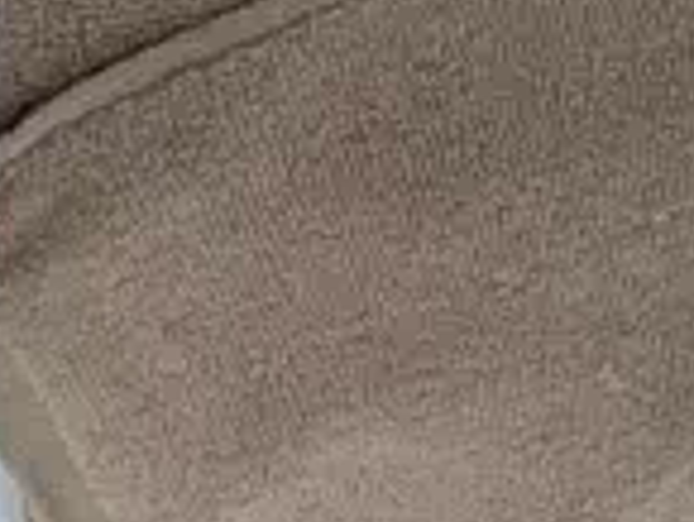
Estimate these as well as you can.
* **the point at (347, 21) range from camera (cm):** 20.3
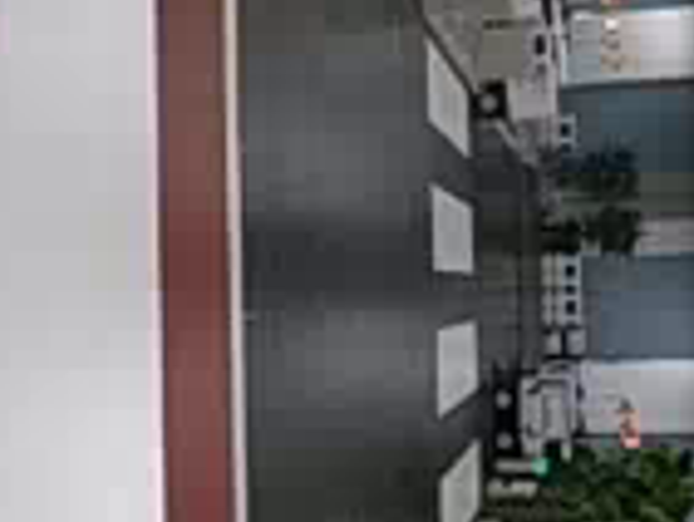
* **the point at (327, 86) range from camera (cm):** 440.4
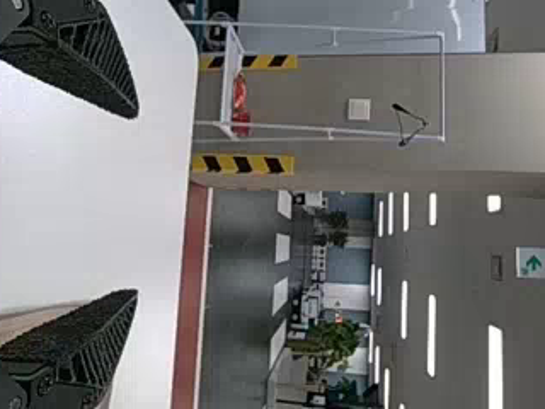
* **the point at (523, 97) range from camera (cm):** 195.2
